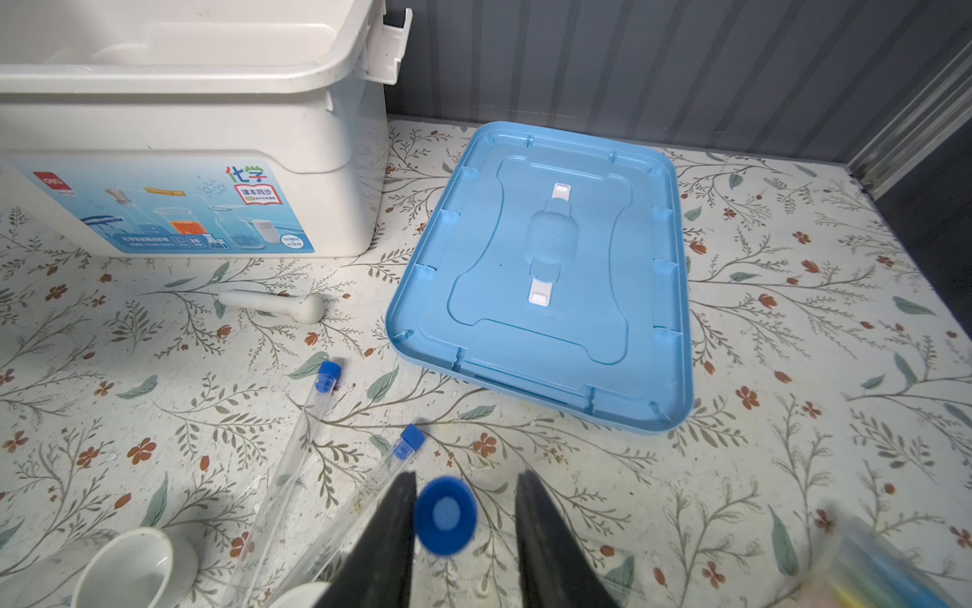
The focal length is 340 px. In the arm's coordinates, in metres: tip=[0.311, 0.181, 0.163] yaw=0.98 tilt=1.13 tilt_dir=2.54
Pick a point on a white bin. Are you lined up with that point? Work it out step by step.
White bin: at (194, 125)
Where the gripper would land, going straight down: (464, 490)
Gap right in the image ≈ -0.173 m
Gap up in the image ≈ 0.198 m
Image right, in the arm's axes = (cos(yaw), sin(yaw)) = (cos(0.98), sin(0.98)) = (0.557, 0.830)
Image up, in the arm's axes = (-sin(yaw), cos(yaw)) = (-0.830, 0.557)
Move = gap right · image right + gap up · image up = -0.173 · (0.557, 0.830) + 0.198 · (-0.830, 0.557) = (-0.261, -0.033) m
New position = tip + move = (0.311, 0.181) + (-0.261, -0.033) = (0.050, 0.148) m
Distance to move = √((-0.261)² + (-0.033)²) = 0.263 m
Lined up (within 0.02 m)? 0.263 ≥ 0.02, so no
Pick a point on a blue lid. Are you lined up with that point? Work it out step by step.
Blue lid: at (541, 300)
Where the gripper would land, going straight down: (464, 490)
Gap right in the image ≈ 0.070 m
Gap up in the image ≈ 0.165 m
Image right, in the arm's axes = (cos(yaw), sin(yaw)) = (cos(0.98), sin(0.98)) = (0.557, 0.830)
Image up, in the arm's axes = (-sin(yaw), cos(yaw)) = (-0.830, 0.557)
Move = gap right · image right + gap up · image up = 0.070 · (0.557, 0.830) + 0.165 · (-0.830, 0.557) = (-0.098, 0.150) m
New position = tip + move = (0.311, 0.181) + (-0.098, 0.150) = (0.213, 0.331) m
Distance to move = √((-0.098)² + 0.150²) = 0.179 m
Lined up (within 0.02 m)? 0.179 ≥ 0.02, so no
